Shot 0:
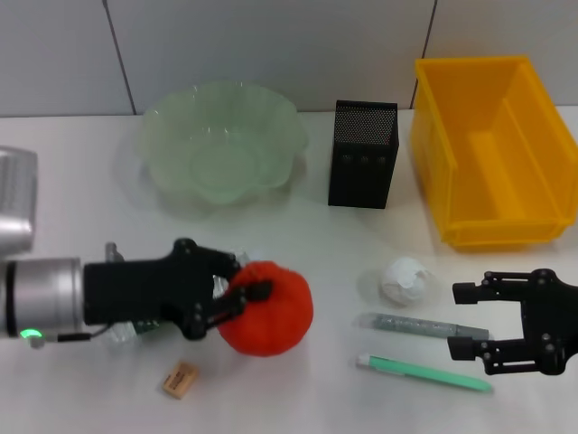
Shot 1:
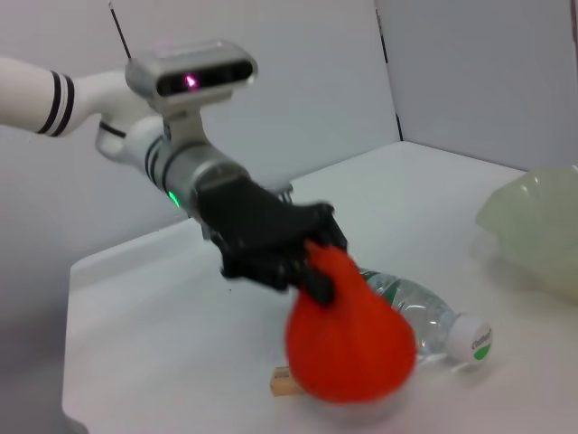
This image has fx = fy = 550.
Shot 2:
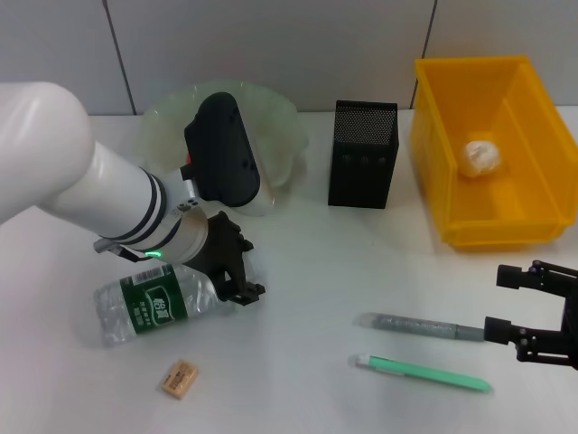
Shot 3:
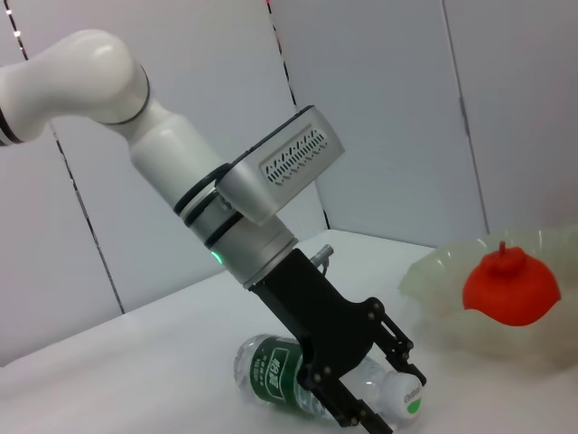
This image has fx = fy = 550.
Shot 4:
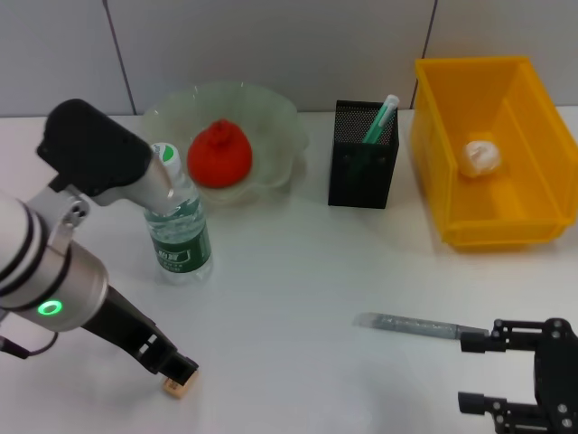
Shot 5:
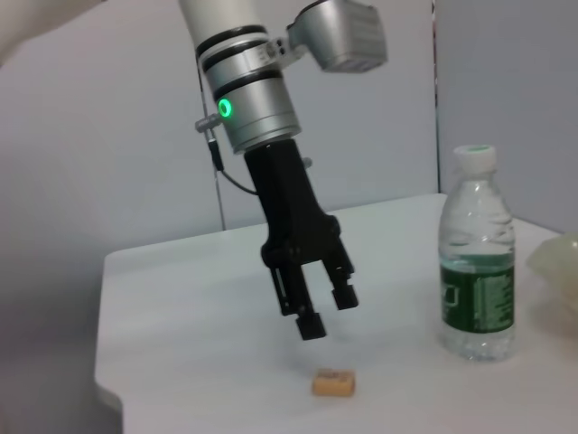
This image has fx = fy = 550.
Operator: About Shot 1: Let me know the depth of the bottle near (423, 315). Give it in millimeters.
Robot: roughly 412 millimetres
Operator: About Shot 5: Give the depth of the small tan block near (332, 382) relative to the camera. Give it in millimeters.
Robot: roughly 434 millimetres
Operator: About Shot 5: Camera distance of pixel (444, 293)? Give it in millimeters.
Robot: roughly 466 millimetres
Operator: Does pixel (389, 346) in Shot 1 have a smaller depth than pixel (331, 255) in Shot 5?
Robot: yes
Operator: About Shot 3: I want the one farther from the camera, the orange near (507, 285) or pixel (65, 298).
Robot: pixel (65, 298)
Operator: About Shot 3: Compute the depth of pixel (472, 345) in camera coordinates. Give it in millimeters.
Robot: roughly 506 millimetres
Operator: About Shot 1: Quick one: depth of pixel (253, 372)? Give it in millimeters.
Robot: roughly 477 millimetres
